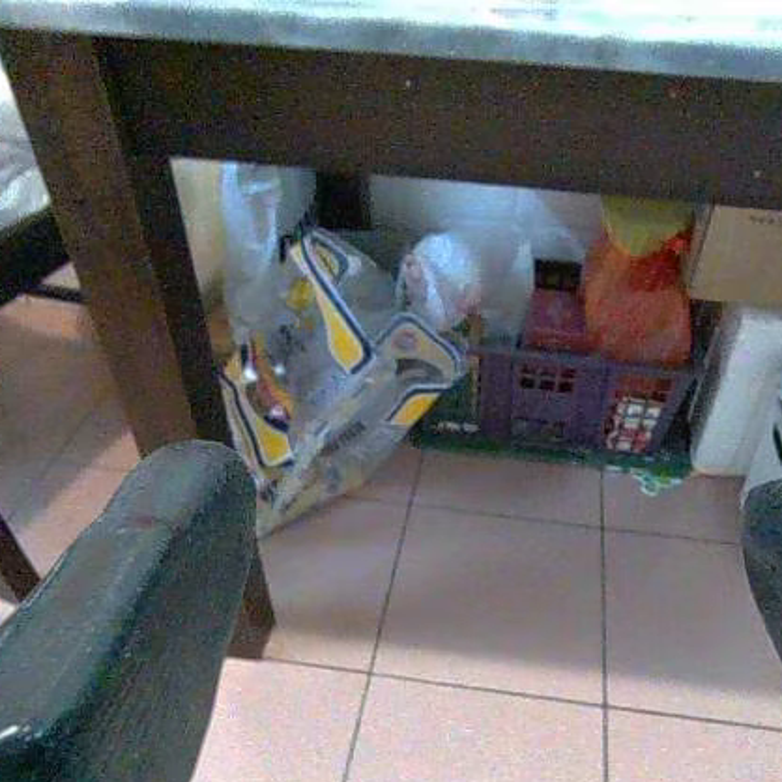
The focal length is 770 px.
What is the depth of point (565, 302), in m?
1.03
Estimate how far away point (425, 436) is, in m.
1.14
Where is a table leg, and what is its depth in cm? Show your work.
Position in the image: (116, 206)
Opposite edges: (67, 252), (180, 213)
Span in pixels = sqrt((180 - 67)^2 + (252 - 213)^2) = 120 px
True span ≈ 8.0 cm
Depth = focal length * true span / span in pixels = 770 * 8.0 / 120 = 51.3 cm
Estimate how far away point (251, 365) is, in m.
1.02
